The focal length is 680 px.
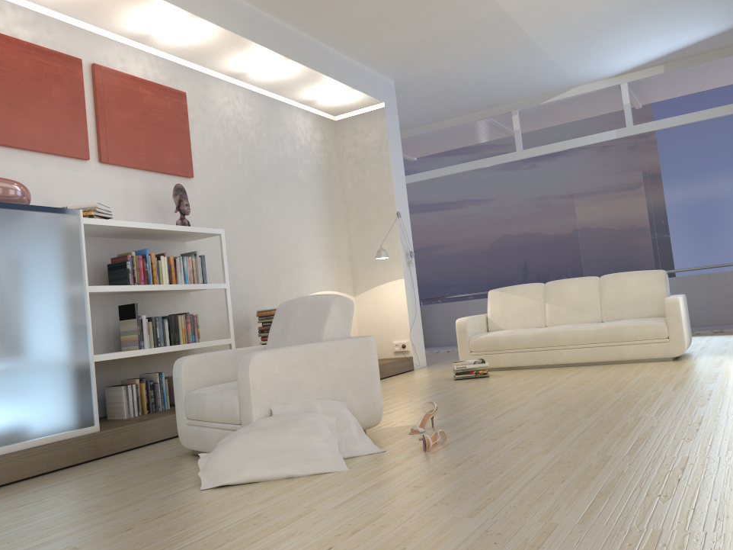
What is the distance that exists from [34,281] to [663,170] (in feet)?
26.0

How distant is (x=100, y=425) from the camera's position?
450cm

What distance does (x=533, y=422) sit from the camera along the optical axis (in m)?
3.81

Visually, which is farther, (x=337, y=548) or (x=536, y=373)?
(x=536, y=373)

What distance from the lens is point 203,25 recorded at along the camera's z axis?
559cm

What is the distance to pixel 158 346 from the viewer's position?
5051mm

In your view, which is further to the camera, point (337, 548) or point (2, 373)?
point (2, 373)

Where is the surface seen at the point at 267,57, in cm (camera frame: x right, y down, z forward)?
(-94, -207, 641)

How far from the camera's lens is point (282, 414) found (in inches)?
132

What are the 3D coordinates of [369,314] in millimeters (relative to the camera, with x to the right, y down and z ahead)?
(32, 484, 8275)

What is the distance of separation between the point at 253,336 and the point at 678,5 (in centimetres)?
560

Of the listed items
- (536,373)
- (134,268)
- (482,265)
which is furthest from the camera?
(482,265)

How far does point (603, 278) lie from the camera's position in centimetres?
704

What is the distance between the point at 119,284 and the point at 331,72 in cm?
346

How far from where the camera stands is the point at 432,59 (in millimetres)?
7869

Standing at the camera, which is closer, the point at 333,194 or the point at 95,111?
the point at 95,111

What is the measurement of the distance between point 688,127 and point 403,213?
4.00 metres

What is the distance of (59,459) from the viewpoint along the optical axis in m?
3.90

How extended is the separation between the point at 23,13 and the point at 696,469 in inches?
200

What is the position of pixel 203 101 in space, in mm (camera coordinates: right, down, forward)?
(-1551, -1656, 6407)

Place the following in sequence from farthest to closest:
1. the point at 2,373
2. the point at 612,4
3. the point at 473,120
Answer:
the point at 473,120 > the point at 612,4 > the point at 2,373

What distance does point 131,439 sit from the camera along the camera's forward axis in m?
4.35

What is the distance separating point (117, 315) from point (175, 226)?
83 cm
